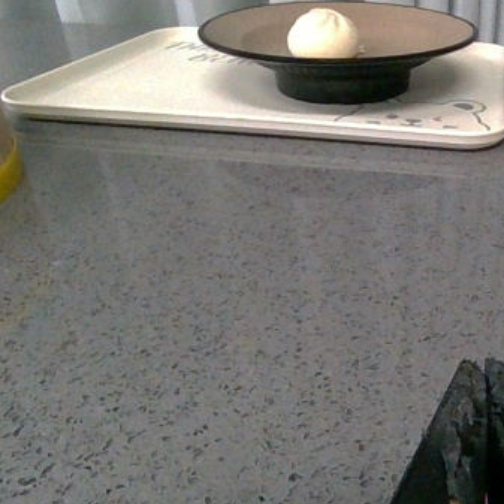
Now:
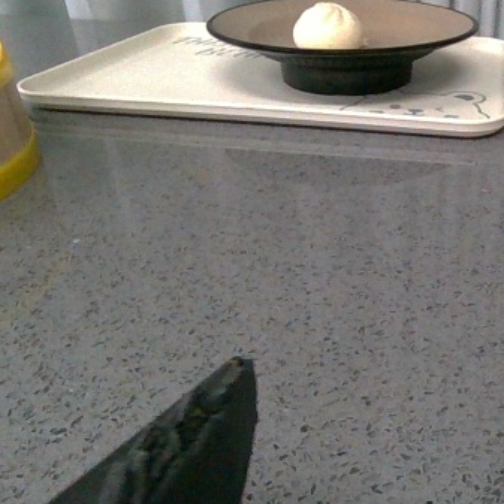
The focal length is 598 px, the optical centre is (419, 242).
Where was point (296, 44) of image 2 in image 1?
[291, 52]
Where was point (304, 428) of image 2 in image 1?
[292, 477]
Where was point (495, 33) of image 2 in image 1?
[495, 38]
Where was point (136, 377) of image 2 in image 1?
[114, 418]
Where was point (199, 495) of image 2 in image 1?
on the gripper
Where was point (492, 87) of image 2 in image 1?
[492, 96]
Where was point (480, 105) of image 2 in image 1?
[480, 115]
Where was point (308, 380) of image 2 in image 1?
[298, 421]
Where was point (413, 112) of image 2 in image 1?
[411, 123]
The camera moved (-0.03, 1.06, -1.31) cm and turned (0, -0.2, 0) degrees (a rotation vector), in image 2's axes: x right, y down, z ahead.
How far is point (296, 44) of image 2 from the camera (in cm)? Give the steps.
Same point in image 1: (291, 52)
Lens distortion: small
Corrected for the turn = (291, 52) rotated by (0, 0.2, 0) degrees = (293, 52)
Disparity in y = 52 - 44 = 8 px, too small to triangulate
Depth ≈ 50.4 cm
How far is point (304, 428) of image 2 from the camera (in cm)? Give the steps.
Same point in image 1: (292, 477)
Lens distortion: small
Corrected for the turn = (292, 477) rotated by (0, 0.2, 0) degrees = (294, 477)
Disparity in y = 477 - 428 = 49 px
Pixels from centre = 477 - 242 = 235 px
Depth = (focal length * move down - pixels from centre * move ahead) / disparity = (598 * 1.06 - 235 * (-1.31)) / 49 = (633.88 - (-307.85)) / 49 = 941.73 / 49 = 19.2 cm
